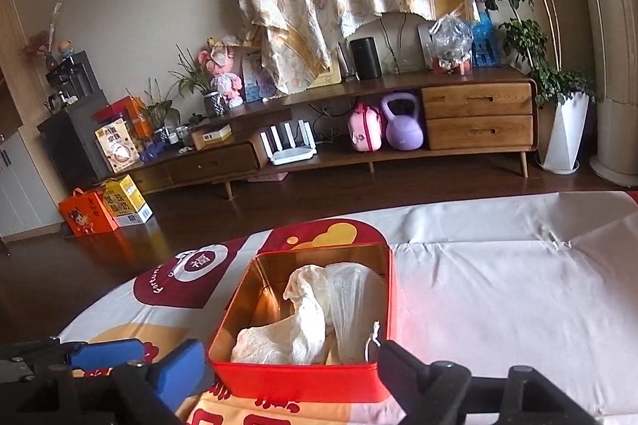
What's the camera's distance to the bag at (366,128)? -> 1.51 meters
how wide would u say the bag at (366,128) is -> 0.15 meters
